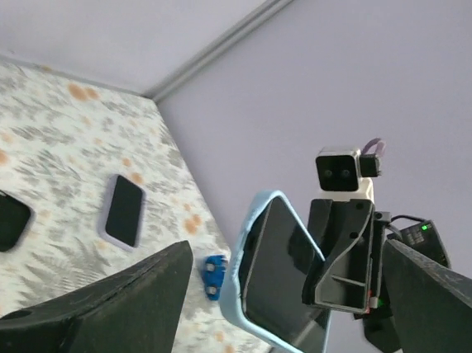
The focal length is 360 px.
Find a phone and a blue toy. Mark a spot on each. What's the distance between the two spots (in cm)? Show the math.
Phone: at (123, 202), depth ≈ 65.1 cm
Blue toy: at (216, 263), depth ≈ 76.2 cm
Gap in the image plane ≈ 19.8 cm
Depth gap = 76.2 − 65.1 = 11.1 cm
Total distance = √(gap in the image plane² + depth gap²) = √(19.8² + 11.1²) = 22.7 cm
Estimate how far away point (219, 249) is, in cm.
87.4
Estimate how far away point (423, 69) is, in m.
0.758
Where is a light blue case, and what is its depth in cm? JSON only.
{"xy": [230, 296], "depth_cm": 16.9}
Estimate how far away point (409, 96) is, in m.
0.774
